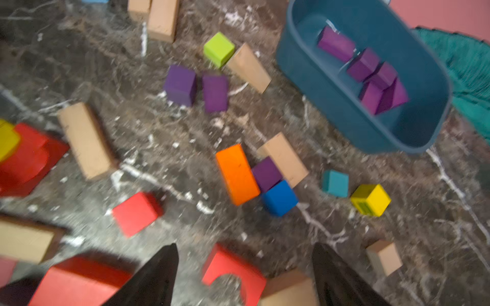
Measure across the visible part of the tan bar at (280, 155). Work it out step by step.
True size ≈ 6.1 cm
Edge pixels: (267, 141), (302, 179)
Size in pixels = √((302 - 267)² + (179 - 141)²) = 52 px
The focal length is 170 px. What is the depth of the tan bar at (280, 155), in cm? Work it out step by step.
Distance from the camera = focal length × true size / size in pixels = 170 × 6.1 / 52 = 19.9 cm
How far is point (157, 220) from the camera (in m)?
0.19
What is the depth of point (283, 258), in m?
0.21
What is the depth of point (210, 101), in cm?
21.8
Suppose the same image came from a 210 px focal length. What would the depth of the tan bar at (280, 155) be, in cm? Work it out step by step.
Distance from the camera = focal length × true size / size in pixels = 210 × 6.1 / 52 = 24.6 cm
